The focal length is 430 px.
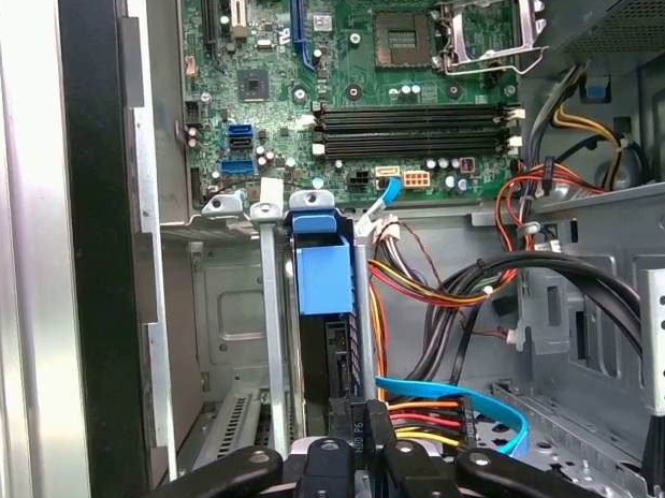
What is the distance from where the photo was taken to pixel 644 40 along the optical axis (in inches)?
11.31

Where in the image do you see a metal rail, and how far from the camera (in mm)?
[272, 304], 169 mm

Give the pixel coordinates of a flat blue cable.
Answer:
(488,404)

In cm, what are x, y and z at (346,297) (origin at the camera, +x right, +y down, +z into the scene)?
(0.5, 1.9, 16.8)

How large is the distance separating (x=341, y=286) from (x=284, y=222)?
1.33 inches

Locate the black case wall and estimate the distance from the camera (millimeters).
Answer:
(97, 251), 143 millimeters

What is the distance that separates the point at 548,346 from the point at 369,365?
166 mm

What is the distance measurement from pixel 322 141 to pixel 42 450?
1.004 ft

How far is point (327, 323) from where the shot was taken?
17.2 centimetres

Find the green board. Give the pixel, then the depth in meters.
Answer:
(341, 68), 0.314 meters

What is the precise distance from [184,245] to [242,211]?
14.7 cm

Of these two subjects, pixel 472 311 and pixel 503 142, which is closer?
pixel 503 142

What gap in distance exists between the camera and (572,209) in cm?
27.1

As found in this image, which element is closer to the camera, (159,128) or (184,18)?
(159,128)

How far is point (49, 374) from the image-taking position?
30.8 centimetres

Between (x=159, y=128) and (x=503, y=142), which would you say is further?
(x=503, y=142)

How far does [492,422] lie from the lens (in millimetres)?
270

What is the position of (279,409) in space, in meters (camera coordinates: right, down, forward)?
(-0.021, 0.064, 0.168)

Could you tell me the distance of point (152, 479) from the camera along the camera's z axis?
146mm

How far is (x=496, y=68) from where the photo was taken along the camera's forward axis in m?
0.31

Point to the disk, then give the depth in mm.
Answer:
(345, 357), 173 mm

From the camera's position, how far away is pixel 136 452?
14.3 cm
